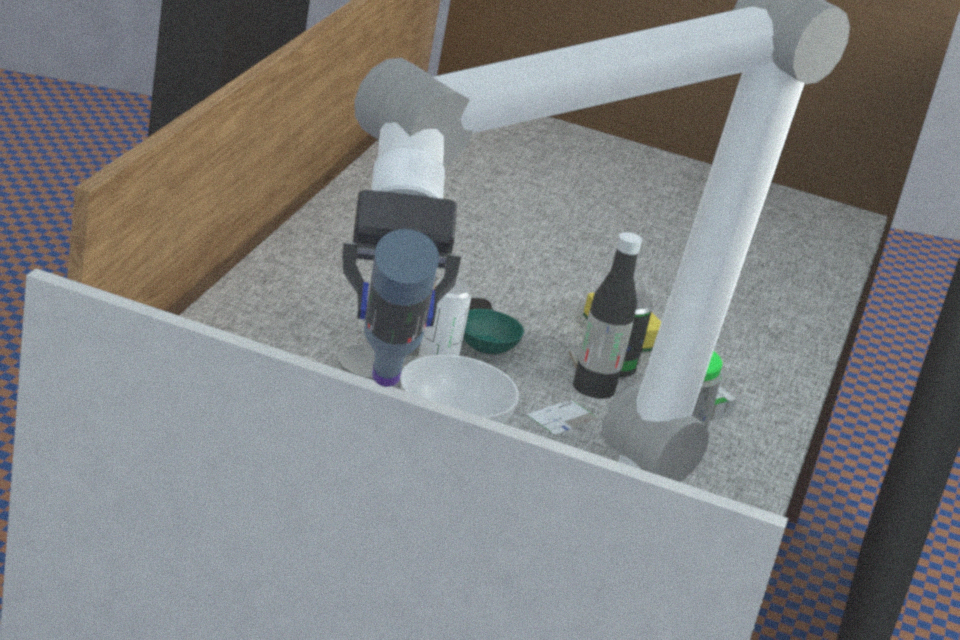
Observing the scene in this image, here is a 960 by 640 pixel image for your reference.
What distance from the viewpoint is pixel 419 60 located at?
337.7 centimetres

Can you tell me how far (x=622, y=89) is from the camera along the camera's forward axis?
1.975 meters

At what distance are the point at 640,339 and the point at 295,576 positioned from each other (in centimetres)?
67.4

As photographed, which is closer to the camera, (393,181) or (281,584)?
(393,181)

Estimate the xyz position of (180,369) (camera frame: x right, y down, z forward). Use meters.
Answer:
(-0.329, 0.054, 2.039)

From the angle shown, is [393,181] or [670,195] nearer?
[393,181]

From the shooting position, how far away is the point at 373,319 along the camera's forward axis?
1.798m

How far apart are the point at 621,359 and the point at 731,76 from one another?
0.927 metres

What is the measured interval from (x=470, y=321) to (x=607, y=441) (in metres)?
0.413

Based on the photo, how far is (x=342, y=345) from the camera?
2516 mm

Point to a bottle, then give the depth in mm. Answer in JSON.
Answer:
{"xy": [399, 300], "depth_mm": 1745}

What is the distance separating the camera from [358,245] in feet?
6.114

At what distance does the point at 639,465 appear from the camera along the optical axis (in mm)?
2219

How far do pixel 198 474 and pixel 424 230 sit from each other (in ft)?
1.445

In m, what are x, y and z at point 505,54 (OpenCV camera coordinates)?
(0.046, -0.482, 3.369)

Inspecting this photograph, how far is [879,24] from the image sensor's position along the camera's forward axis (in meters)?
3.134

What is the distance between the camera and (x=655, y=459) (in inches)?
85.95
